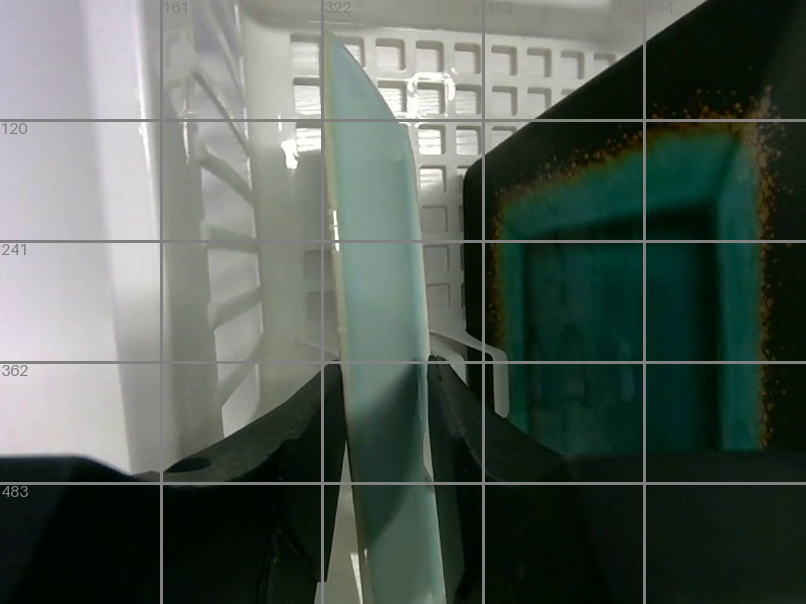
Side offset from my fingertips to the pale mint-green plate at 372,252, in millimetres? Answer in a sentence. The left/right gap between the gripper fingers and the pale mint-green plate at 372,252 measures 4 millimetres to the left.
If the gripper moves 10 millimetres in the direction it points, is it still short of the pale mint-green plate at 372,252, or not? Yep.
